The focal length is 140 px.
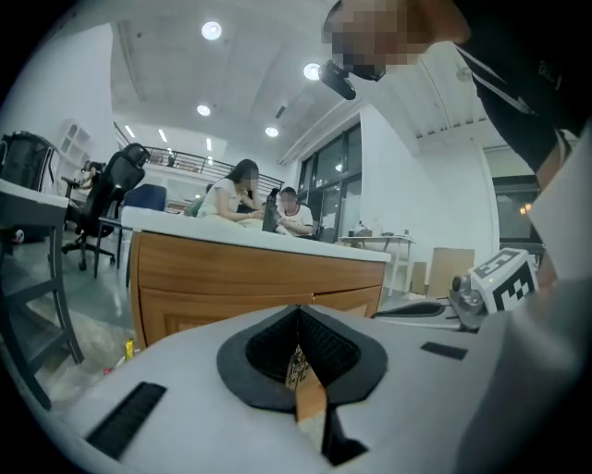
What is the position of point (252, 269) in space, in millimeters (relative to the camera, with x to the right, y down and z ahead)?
(-65, 52, 196)

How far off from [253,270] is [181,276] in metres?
0.099

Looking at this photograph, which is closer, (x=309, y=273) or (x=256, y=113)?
(x=309, y=273)

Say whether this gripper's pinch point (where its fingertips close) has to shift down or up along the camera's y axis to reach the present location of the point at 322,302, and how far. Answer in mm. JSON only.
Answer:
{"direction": "down", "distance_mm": 83}

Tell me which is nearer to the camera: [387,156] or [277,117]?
[387,156]

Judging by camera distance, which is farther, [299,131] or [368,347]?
[299,131]

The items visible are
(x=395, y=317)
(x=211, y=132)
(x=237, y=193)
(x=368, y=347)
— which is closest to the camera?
(x=368, y=347)

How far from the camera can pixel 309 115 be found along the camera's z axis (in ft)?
13.686

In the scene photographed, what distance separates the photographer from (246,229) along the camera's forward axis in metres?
0.194

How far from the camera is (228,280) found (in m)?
0.179

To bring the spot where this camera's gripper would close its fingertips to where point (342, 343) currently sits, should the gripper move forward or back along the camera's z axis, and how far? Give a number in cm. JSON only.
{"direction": "back", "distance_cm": 5.1}

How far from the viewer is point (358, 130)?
3640 millimetres

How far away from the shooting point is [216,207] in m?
0.961

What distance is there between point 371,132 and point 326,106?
216.8 centimetres

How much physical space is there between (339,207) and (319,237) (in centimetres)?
116.8

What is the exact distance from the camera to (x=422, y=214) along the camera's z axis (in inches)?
72.46

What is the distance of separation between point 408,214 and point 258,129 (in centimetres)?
628.5

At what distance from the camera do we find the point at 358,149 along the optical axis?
360.3 centimetres

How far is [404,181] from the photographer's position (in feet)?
7.025

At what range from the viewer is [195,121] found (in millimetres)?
4069

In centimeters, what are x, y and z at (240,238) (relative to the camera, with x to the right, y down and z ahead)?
(-7.9, 0.6, 18.8)

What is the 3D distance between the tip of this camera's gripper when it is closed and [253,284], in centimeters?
11.5

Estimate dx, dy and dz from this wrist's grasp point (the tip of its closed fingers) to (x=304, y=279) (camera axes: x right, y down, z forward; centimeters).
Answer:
(0.7, 2.7, 13.2)

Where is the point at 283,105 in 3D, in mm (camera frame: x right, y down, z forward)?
(-410, -4125, 3490)

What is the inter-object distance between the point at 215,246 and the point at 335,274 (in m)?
0.229

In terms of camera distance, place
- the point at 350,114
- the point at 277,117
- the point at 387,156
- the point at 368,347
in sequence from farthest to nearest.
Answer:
the point at 277,117
the point at 350,114
the point at 387,156
the point at 368,347

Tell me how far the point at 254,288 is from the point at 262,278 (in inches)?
0.75
